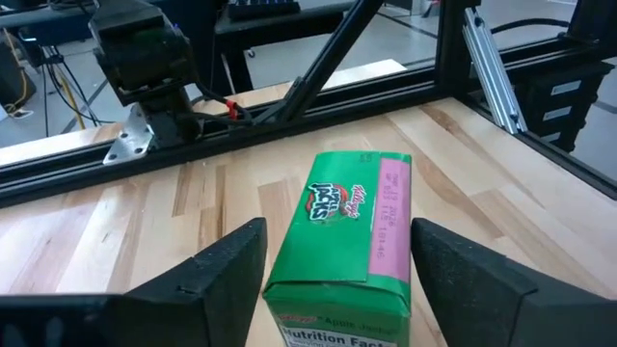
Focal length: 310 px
Input: Which one is closer to the lens, pixel (259, 134) or the green cereal box located at (345, 236), in this image?
Output: Going with the green cereal box located at (345, 236).
Input: From the camera's point of view, is pixel (371, 283) or pixel (60, 16) farther away?
Output: Pixel (60, 16) is deeper.
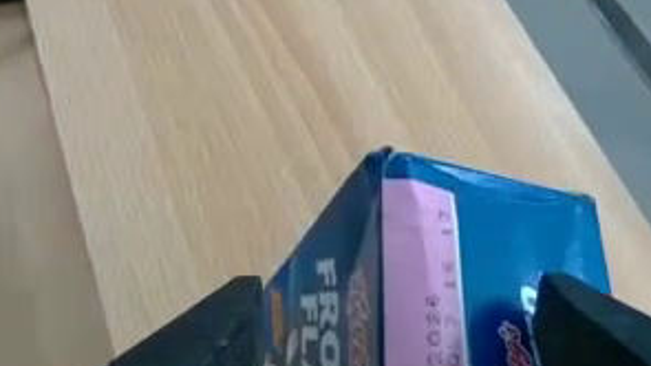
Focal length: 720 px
Input: Which one is closer to the lens, pixel (418, 117) or pixel (204, 248), in this image?
Output: Going with pixel (204, 248).
Input: From the camera's point of view, is pixel (12, 73) or the shelf located at (246, 1) farther away?
Output: Pixel (12, 73) is deeper.
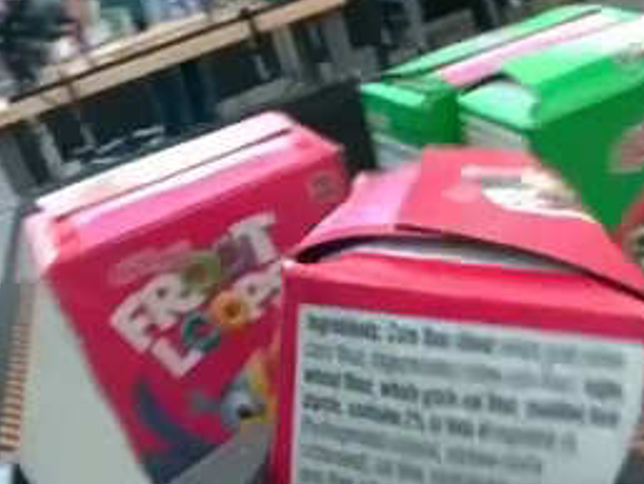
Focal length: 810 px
Input: Which one is closer to the lens, pixel (494, 407) or the red box located at (176, 314), in this image?
Output: Going with pixel (494, 407).
Input: From the camera's point of view, is pixel (214, 229) or pixel (497, 6) farther away?
Output: Pixel (497, 6) is deeper.
